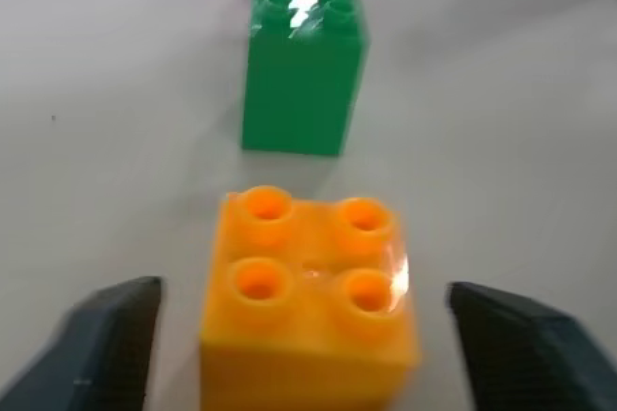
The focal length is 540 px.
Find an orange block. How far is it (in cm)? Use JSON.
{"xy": [311, 347], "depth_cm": 7.9}
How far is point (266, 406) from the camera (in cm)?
8.9
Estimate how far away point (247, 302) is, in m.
0.08
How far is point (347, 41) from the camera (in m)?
0.14
